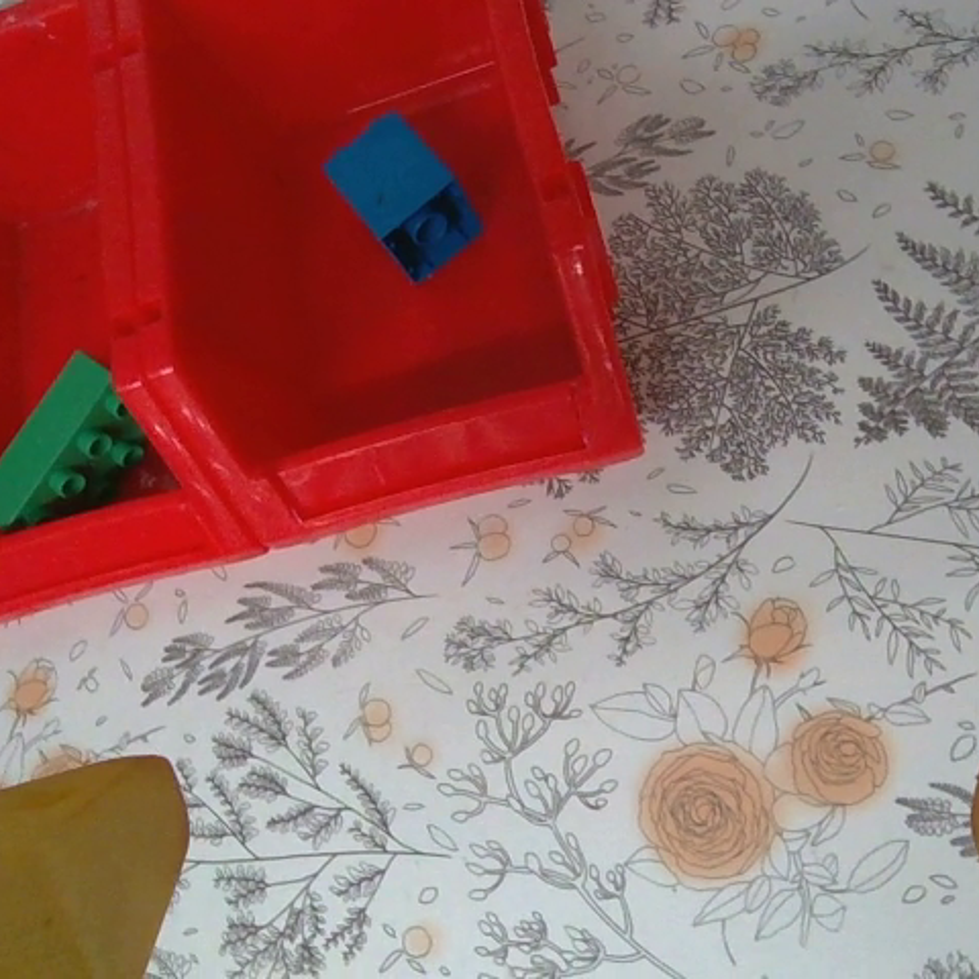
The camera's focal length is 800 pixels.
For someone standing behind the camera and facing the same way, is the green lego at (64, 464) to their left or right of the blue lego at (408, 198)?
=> left
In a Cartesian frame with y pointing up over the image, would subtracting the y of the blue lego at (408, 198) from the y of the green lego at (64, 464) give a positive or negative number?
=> negative
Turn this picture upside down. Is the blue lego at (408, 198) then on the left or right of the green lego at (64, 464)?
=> left
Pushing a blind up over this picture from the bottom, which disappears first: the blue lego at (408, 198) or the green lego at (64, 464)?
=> the green lego
